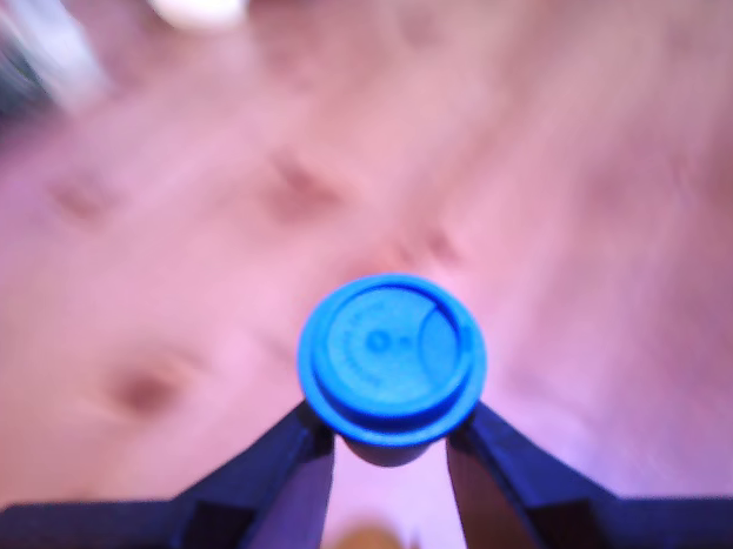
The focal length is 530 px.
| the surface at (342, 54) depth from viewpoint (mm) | 376 |
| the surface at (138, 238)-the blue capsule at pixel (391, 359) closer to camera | blue capsule at pixel (391, 359) |
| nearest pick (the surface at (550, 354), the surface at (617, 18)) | surface at (550, 354) |
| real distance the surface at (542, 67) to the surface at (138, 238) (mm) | 263 |
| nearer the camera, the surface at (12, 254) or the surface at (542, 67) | surface at (12, 254) |
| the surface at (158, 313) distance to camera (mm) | 243 |
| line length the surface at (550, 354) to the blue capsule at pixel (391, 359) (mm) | 135 |
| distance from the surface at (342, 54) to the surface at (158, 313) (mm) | 232 |
